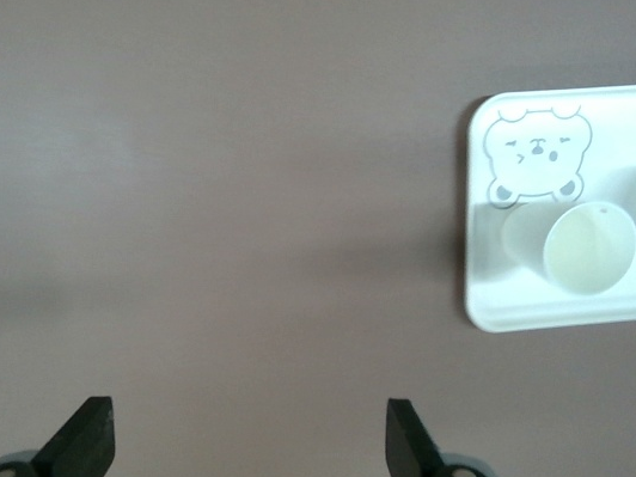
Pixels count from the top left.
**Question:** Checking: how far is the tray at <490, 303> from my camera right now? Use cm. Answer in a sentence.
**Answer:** It's about 44.3 cm away.

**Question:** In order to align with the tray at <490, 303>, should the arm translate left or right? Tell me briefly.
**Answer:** My answer: right.

